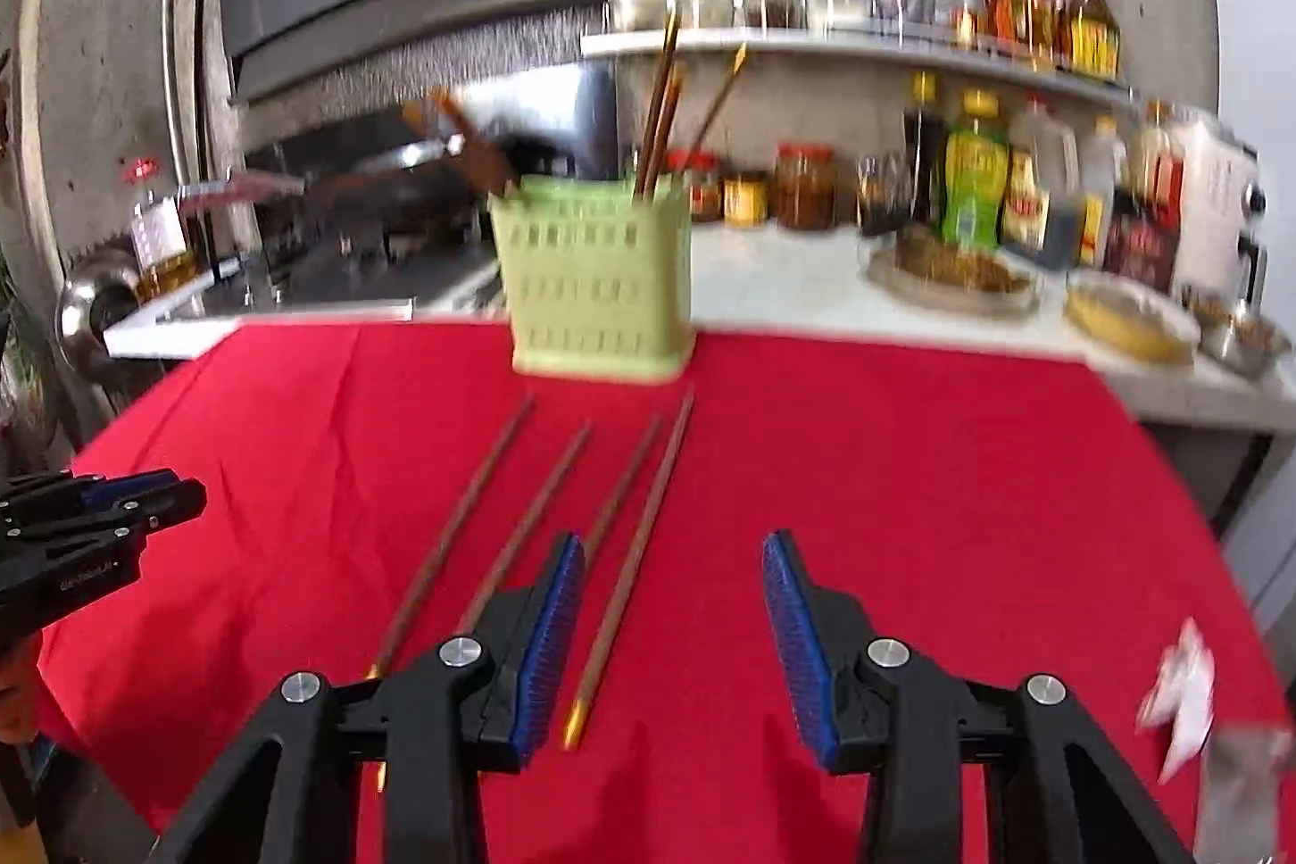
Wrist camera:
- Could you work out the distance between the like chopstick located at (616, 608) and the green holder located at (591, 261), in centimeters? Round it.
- Roughly 24 cm in a straight line.
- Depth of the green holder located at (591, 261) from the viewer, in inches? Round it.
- About 15 in from the camera.
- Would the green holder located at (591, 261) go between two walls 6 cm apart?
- no
